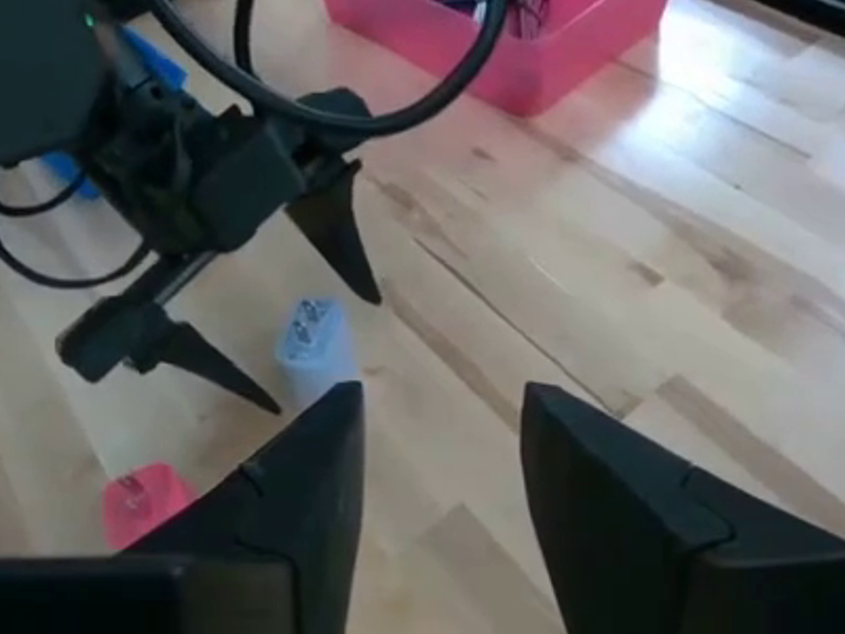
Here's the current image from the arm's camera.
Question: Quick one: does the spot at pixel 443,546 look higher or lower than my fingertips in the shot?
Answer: lower

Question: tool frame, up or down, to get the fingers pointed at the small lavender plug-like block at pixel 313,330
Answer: down

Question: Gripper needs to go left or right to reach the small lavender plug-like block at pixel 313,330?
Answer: left

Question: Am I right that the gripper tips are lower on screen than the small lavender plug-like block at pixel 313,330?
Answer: yes

